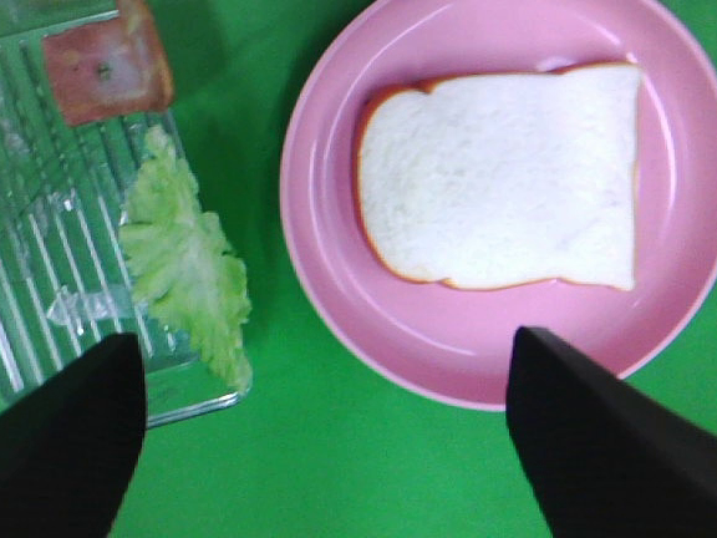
How much does the wrist need to advance for the fingertips to be even with the plate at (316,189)? No need to be exact. Write numbers in words.
seventeen centimetres
In gripper-forward terms, how far away is the bread slice from the tips? No need to be exact. Write numbers in words.
sixteen centimetres
Is the gripper more to the left than the bread slice is? Reply YES or NO.
YES
